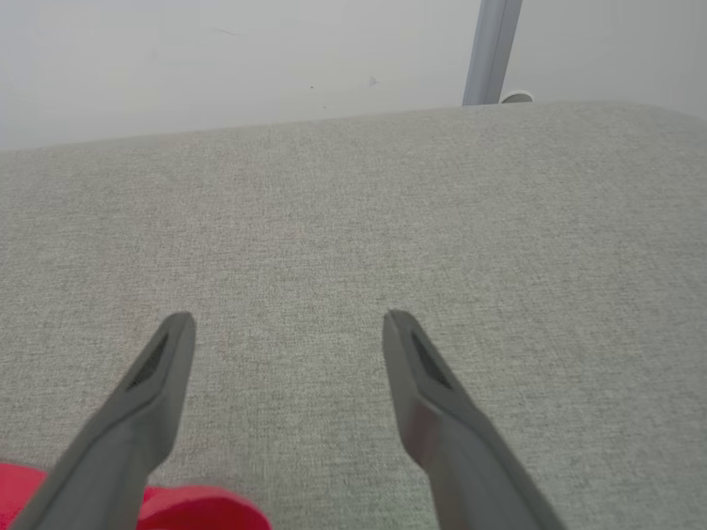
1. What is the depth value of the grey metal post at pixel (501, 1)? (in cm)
Roughly 48.9cm
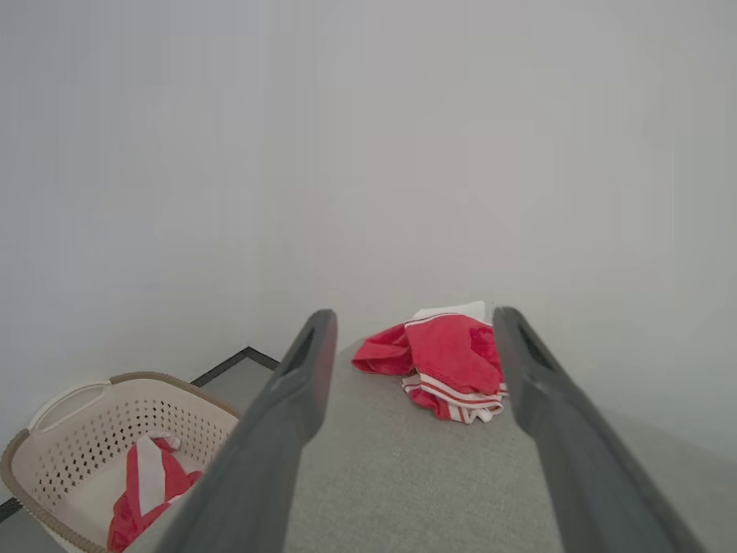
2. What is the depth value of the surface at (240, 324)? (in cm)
Roughly 89.5cm
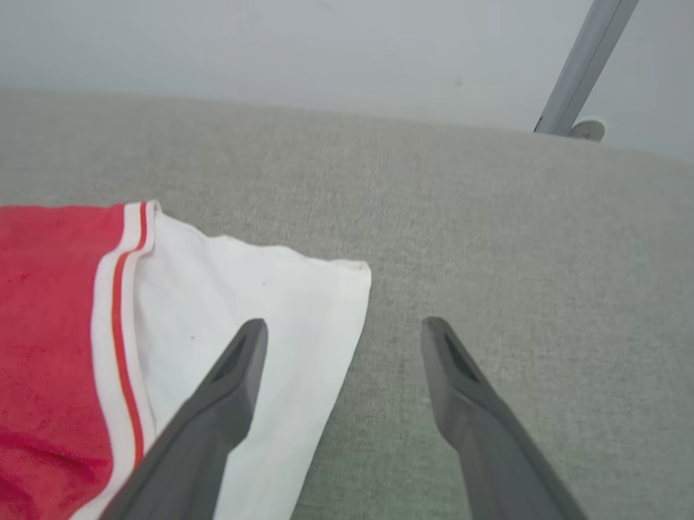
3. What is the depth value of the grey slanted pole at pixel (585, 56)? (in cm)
Roughly 40.9cm
